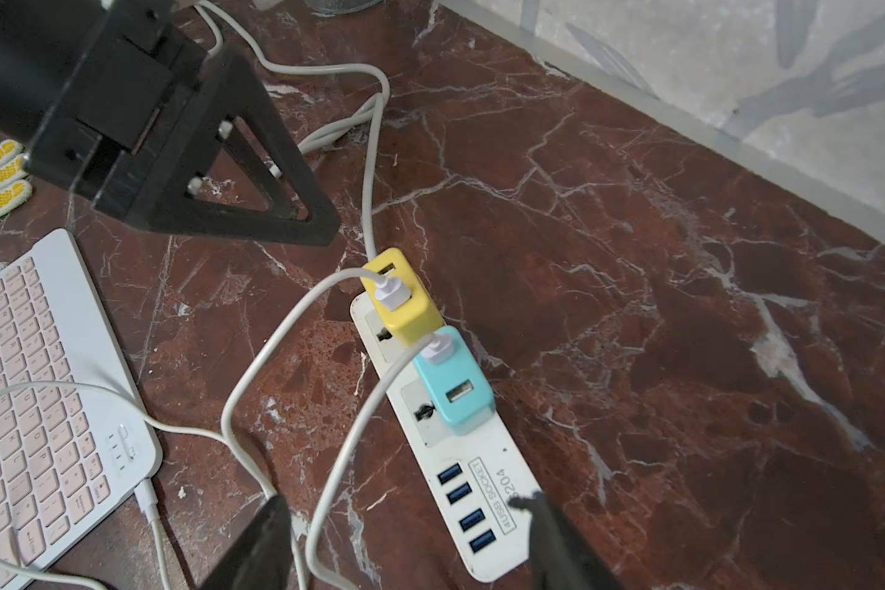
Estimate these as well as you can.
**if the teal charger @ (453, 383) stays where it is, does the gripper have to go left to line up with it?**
No

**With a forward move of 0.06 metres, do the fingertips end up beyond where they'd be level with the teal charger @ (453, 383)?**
No

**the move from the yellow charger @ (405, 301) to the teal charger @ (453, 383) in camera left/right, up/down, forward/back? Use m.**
right 0.02, down 0.03, back 0.02

